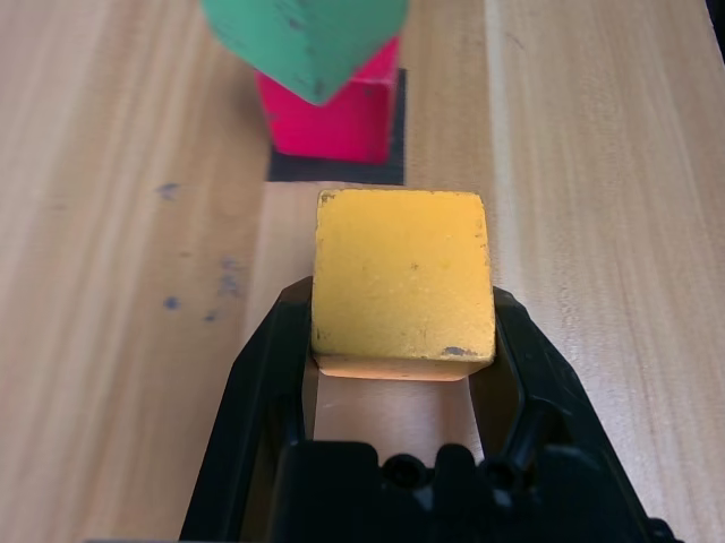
Pixel [471, 291] is at a depth of 93 millimeters.
Checking pixel [291, 334] against pixel [323, 175], the farther from the camera turns out to be pixel [323, 175].
From the viewpoint of this photo, pixel [267, 76] is 125 millimeters away.
From the lens, pixel [238, 274] is about 148 millimeters away.
